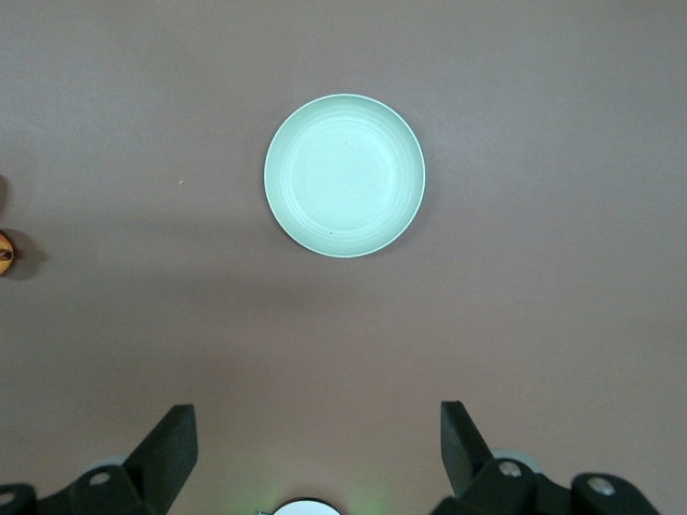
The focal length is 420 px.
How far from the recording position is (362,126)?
584 millimetres

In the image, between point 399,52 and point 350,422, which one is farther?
point 350,422

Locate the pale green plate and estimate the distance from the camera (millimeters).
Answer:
[345,175], 597 millimeters

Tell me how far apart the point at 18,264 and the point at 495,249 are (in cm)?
72.7

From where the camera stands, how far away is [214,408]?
67.5 cm

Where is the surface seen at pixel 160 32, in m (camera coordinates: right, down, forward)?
(-0.256, -0.313, 0.568)

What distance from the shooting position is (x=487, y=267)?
620 mm

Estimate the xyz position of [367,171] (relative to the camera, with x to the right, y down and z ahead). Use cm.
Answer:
(3.1, -12.6, 59.6)

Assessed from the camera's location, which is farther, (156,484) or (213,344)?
(213,344)

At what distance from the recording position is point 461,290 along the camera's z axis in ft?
2.059

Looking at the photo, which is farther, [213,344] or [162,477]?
[213,344]

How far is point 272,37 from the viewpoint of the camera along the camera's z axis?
566 millimetres

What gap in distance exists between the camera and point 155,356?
2.163 feet

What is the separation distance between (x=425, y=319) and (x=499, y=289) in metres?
0.120

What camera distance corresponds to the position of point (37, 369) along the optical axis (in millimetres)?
668

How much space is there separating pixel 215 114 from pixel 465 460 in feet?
1.911

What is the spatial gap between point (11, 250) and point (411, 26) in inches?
25.86

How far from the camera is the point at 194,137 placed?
594 millimetres
